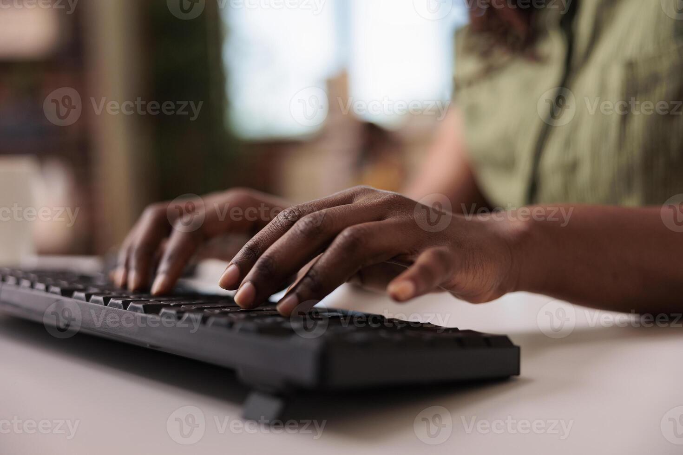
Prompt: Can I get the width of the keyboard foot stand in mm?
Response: ~20 mm.

